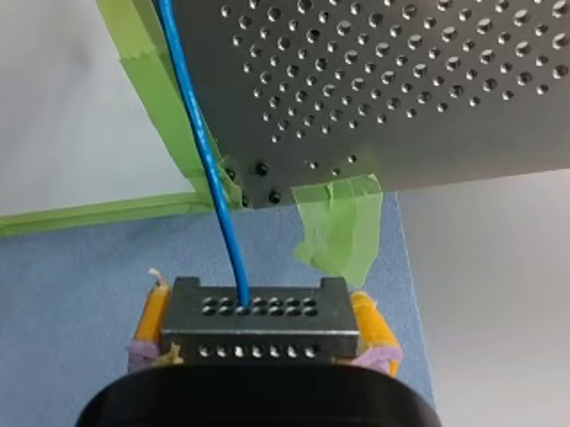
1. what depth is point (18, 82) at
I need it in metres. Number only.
0.407
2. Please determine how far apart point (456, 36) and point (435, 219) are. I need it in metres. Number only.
0.296
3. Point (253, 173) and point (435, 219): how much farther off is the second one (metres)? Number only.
0.166
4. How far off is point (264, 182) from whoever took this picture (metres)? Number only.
0.439
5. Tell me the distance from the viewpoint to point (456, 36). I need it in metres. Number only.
0.335
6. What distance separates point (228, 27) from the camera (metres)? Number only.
0.354
